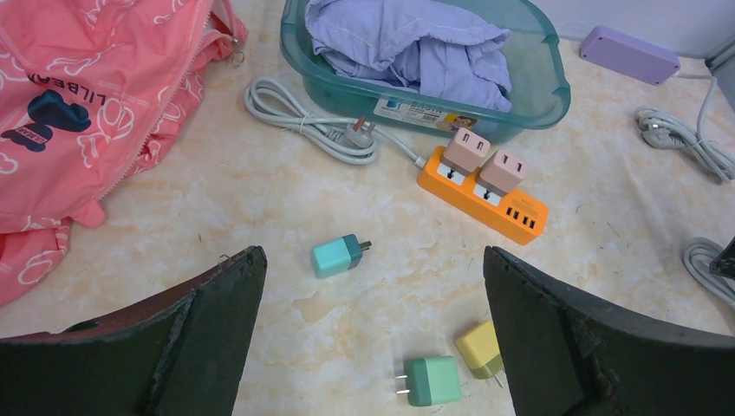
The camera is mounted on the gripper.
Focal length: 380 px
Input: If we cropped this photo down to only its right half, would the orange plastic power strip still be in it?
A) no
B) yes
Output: B) yes
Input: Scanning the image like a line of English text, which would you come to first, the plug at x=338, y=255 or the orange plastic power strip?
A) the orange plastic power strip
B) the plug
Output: B) the plug
